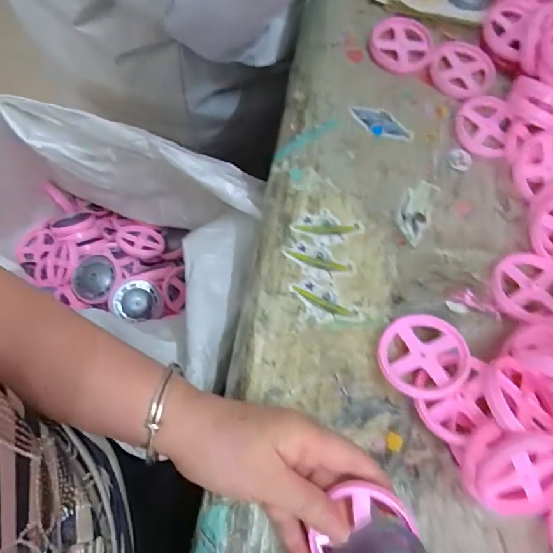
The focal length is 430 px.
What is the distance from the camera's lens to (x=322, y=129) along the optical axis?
412 mm

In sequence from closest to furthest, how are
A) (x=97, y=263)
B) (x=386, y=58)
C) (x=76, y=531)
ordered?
(x=76, y=531) → (x=386, y=58) → (x=97, y=263)

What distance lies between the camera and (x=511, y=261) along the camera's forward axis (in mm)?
367

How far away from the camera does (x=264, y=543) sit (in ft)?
0.945

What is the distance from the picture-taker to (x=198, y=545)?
0.944ft

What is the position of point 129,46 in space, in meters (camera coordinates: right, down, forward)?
(-0.164, -0.256, 0.483)

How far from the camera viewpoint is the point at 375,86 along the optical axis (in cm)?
43.5

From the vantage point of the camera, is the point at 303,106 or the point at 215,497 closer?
the point at 215,497

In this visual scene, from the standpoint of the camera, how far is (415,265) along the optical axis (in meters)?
0.366

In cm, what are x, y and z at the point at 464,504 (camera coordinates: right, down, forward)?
(13.4, 16.3, 31.0)

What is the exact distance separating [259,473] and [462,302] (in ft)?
0.711

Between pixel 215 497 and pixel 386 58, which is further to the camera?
pixel 386 58

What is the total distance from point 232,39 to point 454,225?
289mm

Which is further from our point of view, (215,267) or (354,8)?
(354,8)

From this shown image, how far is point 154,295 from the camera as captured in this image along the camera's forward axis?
550 millimetres

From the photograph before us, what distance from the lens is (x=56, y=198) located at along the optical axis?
26.76 inches

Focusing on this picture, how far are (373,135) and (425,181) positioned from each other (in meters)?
0.068

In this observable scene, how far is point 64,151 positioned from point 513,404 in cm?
49.2

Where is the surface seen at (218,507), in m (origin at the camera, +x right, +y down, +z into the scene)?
(-0.039, 0.158, 0.296)

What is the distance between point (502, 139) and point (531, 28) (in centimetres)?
12.1

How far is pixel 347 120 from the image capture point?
16.45 inches

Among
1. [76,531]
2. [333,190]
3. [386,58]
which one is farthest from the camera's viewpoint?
[386,58]

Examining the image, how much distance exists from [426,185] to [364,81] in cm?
12.9
